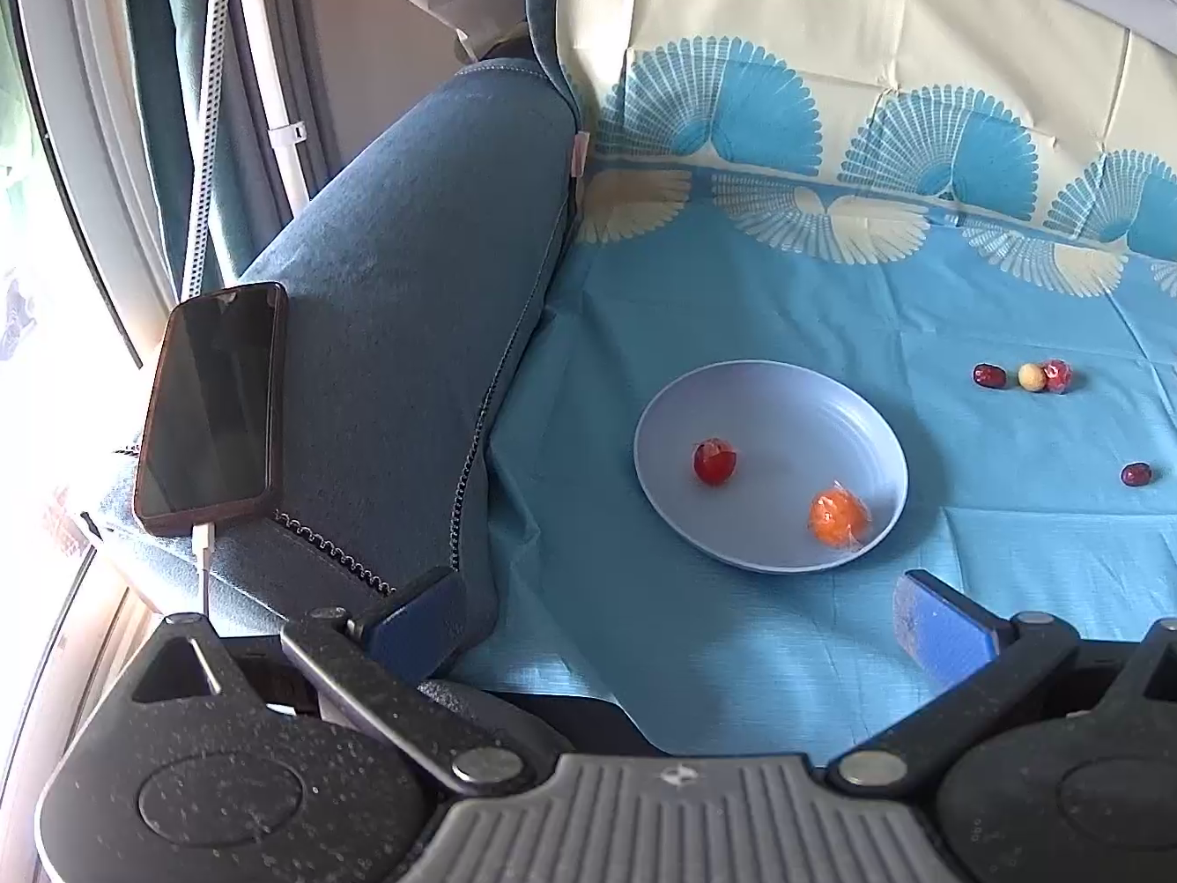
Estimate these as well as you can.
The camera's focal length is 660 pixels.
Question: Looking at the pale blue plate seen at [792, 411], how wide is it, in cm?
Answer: About 19.9 centimeters.

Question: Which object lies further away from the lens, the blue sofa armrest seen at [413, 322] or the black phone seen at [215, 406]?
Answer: The blue sofa armrest, I'd say.

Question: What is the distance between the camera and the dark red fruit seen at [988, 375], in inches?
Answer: The camera is 22.2 inches from the dark red fruit seen at [988, 375].

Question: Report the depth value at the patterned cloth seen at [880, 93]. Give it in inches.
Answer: Looks like 27.0 inches.

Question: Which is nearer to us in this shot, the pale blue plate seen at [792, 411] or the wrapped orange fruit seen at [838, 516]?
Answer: The nearer one is the wrapped orange fruit.

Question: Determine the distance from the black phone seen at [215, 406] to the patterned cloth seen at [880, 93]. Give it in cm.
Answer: Looks like 73.1 centimeters.

